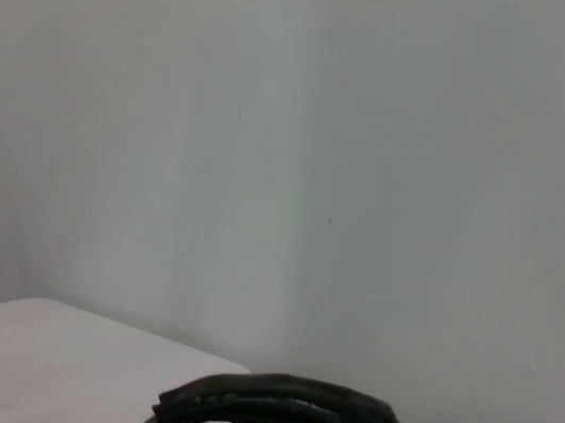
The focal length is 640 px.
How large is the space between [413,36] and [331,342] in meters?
0.266

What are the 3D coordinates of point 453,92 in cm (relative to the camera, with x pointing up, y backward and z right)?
(8.8, -47.8, 12.6)

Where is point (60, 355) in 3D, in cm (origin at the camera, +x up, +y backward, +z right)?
(-13.9, -63.1, -21.5)

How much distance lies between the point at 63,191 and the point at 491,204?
1.874ft

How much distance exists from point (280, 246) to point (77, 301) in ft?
1.182

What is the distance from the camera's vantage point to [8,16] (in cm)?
89.0

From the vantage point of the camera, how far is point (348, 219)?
0.549 m

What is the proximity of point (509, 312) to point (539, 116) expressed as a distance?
138 millimetres

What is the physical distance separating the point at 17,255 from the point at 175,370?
443 mm

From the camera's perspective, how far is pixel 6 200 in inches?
36.90

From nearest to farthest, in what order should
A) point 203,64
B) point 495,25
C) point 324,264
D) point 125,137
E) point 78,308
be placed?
point 495,25 < point 324,264 < point 203,64 < point 125,137 < point 78,308

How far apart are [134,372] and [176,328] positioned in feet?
0.402

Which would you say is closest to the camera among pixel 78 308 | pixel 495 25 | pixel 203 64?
pixel 495 25

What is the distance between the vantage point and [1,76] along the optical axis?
916 mm

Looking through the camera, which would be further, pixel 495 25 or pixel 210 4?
pixel 210 4

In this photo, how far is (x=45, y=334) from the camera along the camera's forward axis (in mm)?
697

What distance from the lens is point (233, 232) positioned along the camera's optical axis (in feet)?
2.105

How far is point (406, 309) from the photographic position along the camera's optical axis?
1.701 ft

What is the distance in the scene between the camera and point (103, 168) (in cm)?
77.7

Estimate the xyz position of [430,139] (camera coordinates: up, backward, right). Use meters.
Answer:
(0.055, -0.493, 0.113)

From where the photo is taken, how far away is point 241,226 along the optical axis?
633 mm

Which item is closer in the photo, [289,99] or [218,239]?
[289,99]

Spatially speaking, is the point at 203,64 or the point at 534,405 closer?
the point at 534,405
